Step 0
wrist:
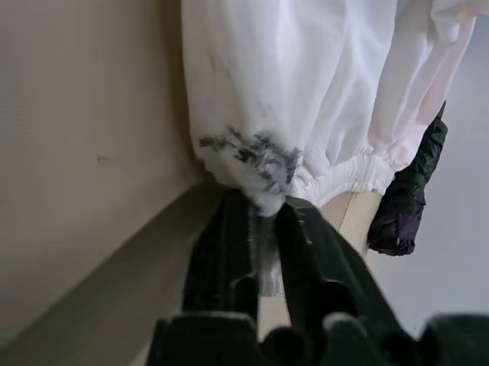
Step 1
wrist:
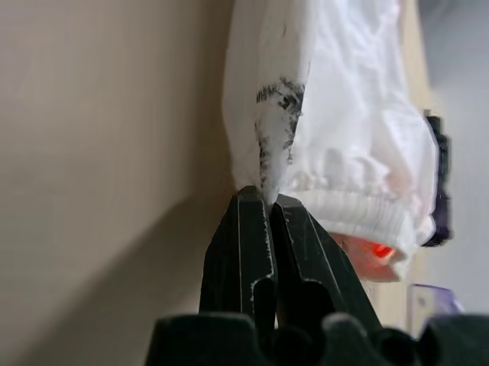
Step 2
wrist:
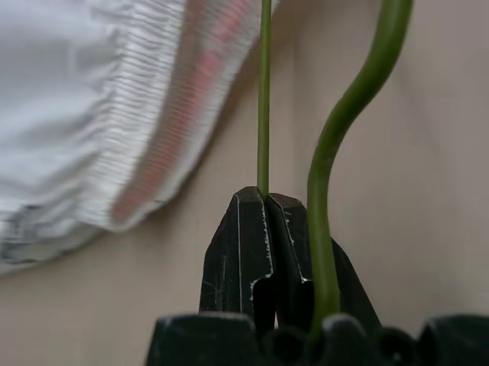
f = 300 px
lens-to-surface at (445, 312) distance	0.144m
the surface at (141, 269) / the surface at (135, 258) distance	0.007m
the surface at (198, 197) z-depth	0.168m
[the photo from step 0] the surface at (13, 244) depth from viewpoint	0.063m
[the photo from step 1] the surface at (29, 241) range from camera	0.069m
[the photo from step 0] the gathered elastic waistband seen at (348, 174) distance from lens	0.191m
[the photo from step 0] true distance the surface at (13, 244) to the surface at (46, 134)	0.024m
